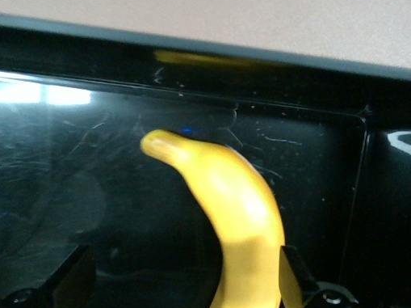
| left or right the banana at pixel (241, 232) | Right |
